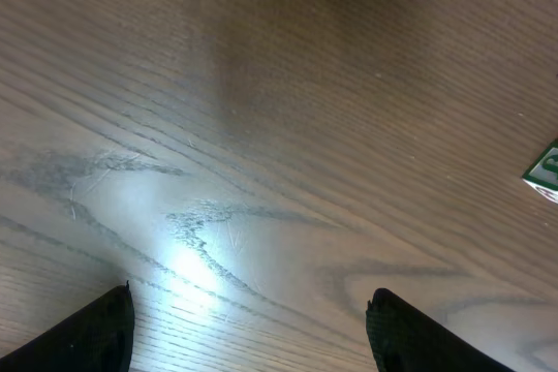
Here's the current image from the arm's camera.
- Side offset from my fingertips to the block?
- 19.3 cm to the right
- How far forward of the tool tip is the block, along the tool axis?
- 12.4 cm
